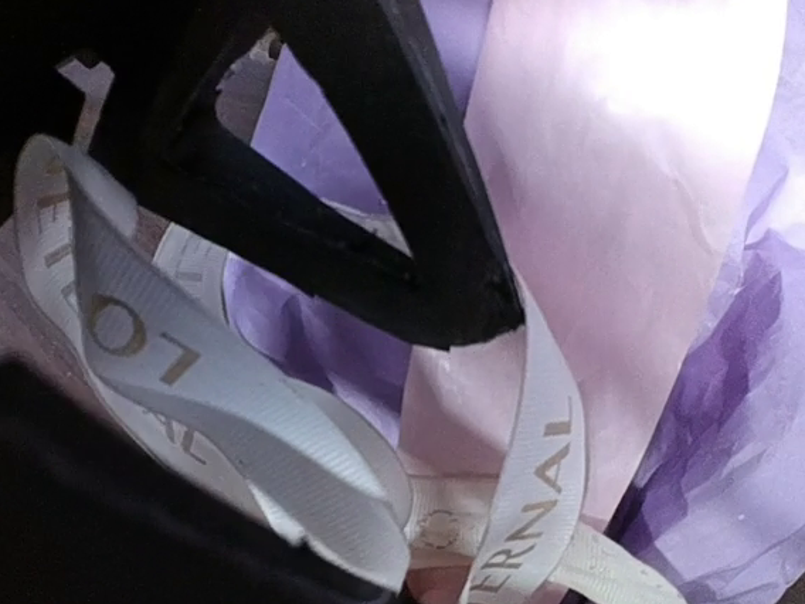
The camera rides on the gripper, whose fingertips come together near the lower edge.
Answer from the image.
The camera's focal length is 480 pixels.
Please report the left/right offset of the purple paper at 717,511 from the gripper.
7.0 cm right.
